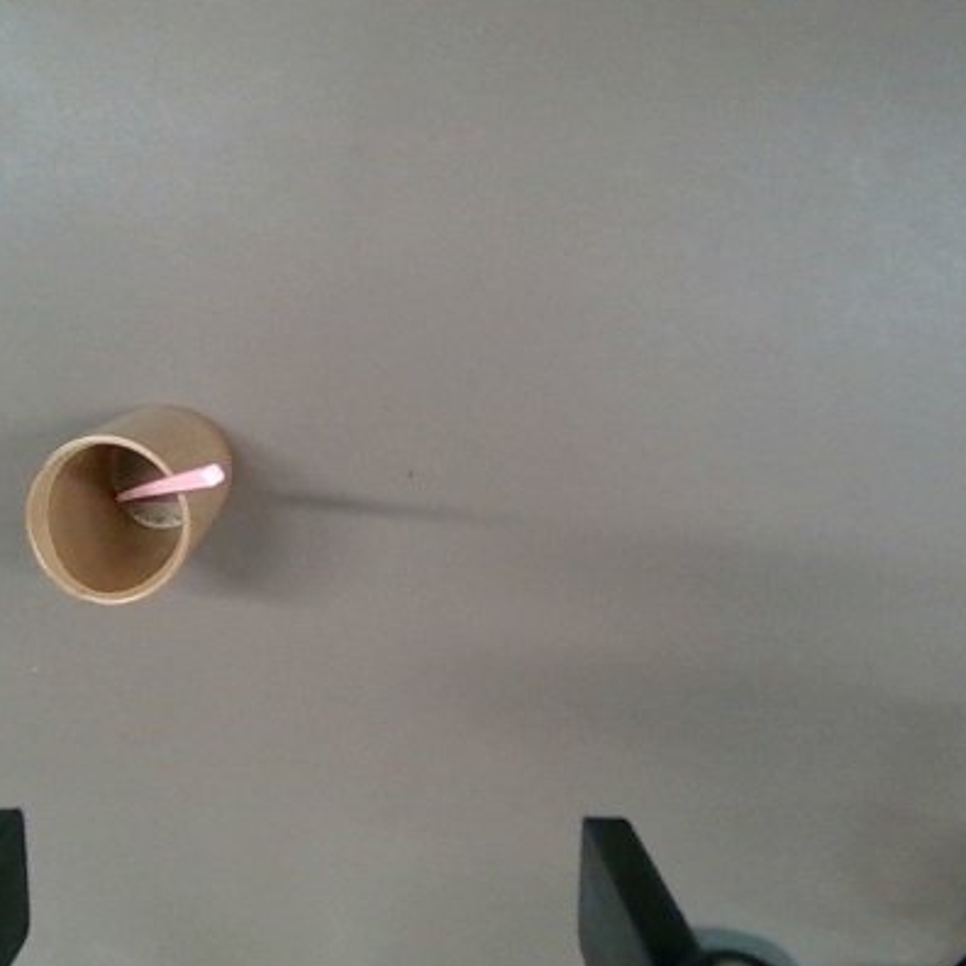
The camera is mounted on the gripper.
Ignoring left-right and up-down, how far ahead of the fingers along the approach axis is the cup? approximately 34.1 cm
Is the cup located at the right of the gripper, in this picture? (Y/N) N
